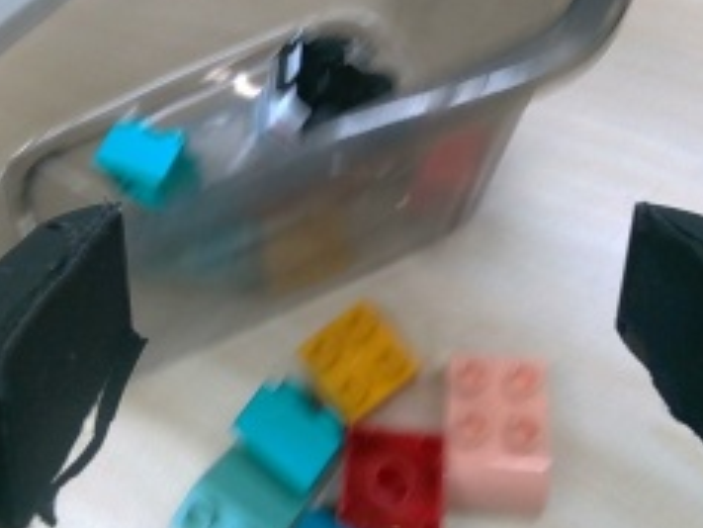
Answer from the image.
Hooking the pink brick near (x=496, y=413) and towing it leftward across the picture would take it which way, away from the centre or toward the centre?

Toward the centre

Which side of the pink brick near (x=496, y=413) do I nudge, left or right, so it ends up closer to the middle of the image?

Right

